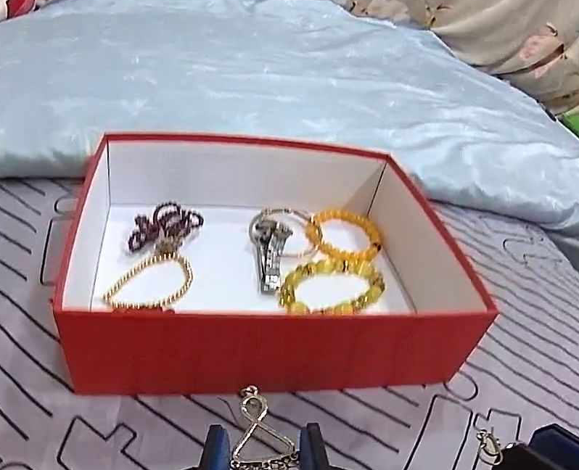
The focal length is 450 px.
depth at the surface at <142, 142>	31.6 cm.
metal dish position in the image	Not in view.
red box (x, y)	<277, 351>
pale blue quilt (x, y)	<233, 83>
